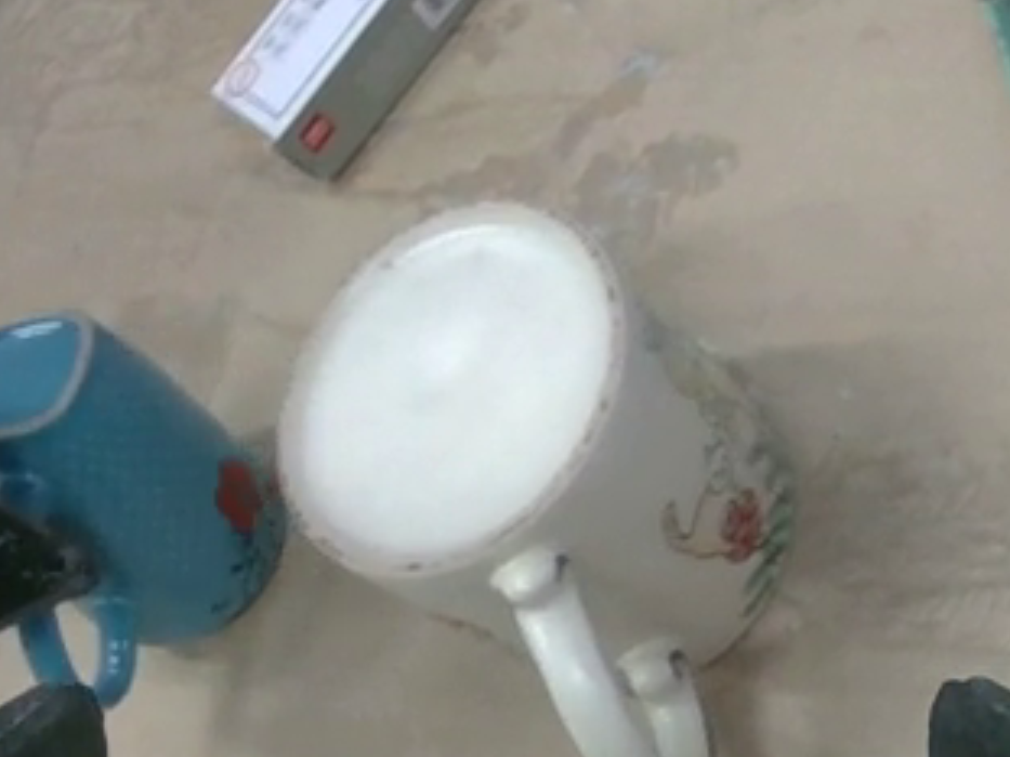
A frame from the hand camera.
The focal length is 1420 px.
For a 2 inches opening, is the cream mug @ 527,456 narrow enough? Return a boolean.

false

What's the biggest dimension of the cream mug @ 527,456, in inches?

5.6

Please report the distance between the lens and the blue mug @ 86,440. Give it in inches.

16.8

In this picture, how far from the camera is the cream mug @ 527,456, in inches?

12.7

